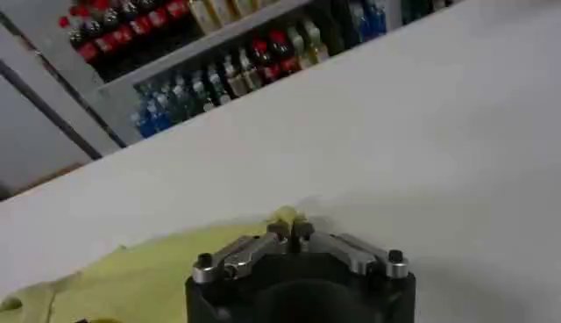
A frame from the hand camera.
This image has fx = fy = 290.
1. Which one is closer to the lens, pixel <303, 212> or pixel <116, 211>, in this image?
pixel <303, 212>
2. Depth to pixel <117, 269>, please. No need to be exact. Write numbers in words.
eleven inches
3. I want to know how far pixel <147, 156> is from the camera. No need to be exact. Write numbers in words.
seventeen inches
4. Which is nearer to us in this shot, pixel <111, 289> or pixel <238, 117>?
pixel <111, 289>
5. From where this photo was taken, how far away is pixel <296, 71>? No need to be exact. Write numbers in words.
forty-six inches
